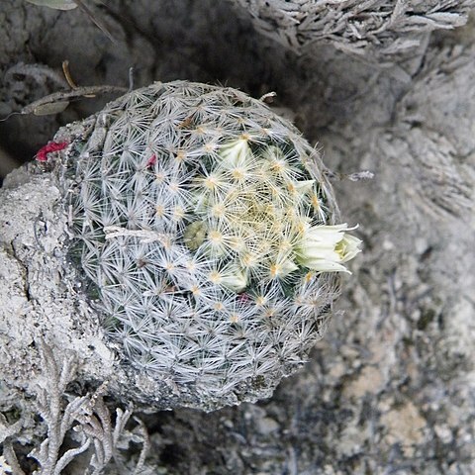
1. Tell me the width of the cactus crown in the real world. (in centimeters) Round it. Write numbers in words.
Six centimetres.
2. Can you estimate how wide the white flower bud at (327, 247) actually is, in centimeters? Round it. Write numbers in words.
One centimetre.
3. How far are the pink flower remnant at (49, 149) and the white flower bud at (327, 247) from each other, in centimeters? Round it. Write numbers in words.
Seven centimetres.
